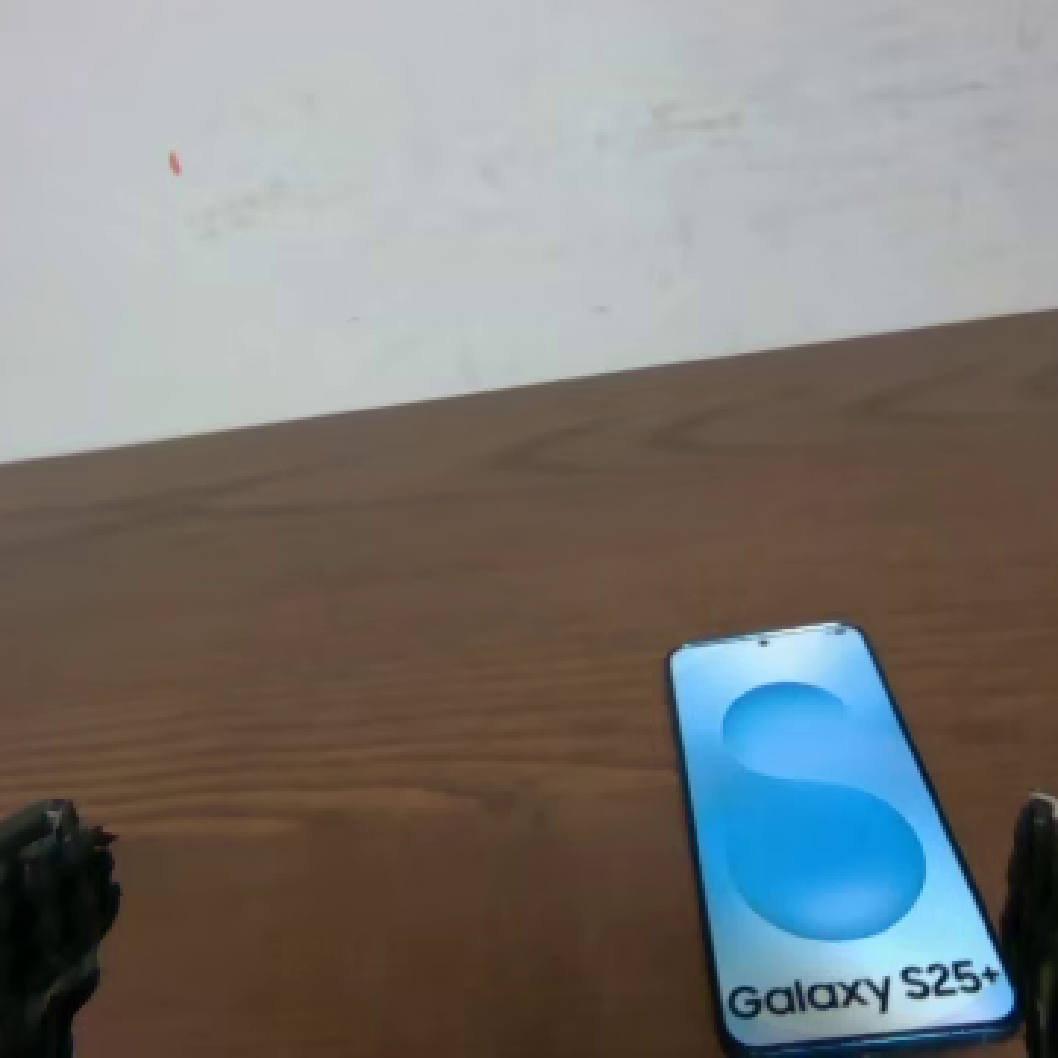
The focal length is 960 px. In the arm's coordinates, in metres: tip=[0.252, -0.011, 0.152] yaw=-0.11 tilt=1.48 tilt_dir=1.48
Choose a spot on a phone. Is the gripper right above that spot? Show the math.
Phone: at (856, 956)
Going straight down, the gripper lands: below the image
Offset right in the image ≈ 0.054 m
Offset up in the image ≈ 0.089 m
Image right, in the arm's axes = (cos(yaw), sin(yaw)) = (cos(-0.11), sin(-0.11)) = (0.994, -0.110)
Image up, in the arm's axes = (-sin(yaw), cos(yaw)) = (0.110, 0.994)
Move = offset right × image right + offset up × image up = 0.054 × (0.994, -0.110) + 0.089 × (0.110, 0.994) = (0.063, 0.083) m
Target = tip + move = (0.252, -0.011) + (0.063, 0.083) = (0.315, 0.072) m
Distance to move = √(0.063² + 0.083²) = 0.104 m
Lined up (within 0.02 m)? 0.104 ≥ 0.02, so no
